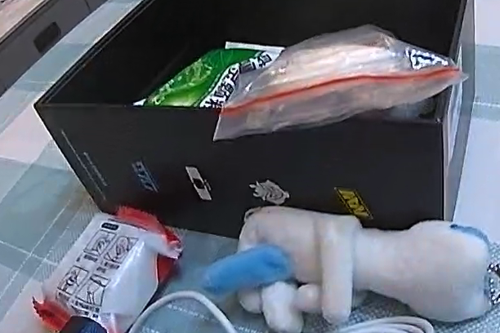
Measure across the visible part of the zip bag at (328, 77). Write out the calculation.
Physical size ≈ 7.4 cm
Opposite edges: (233, 90), (454, 61)
Apparent size = √((454 - 233)² + (90 - 61)²) = 223 px
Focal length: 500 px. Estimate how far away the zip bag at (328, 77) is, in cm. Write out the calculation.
Depth = focal length · physical size / apparent size = 500 · 7.4 / 223 = 16.6 cm
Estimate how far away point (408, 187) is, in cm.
16.1
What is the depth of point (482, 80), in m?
0.27
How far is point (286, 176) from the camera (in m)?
0.18
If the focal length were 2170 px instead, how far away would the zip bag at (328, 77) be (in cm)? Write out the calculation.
Depth = focal length · physical size / apparent size = 2170 · 7.4 / 223 = 72.0 cm
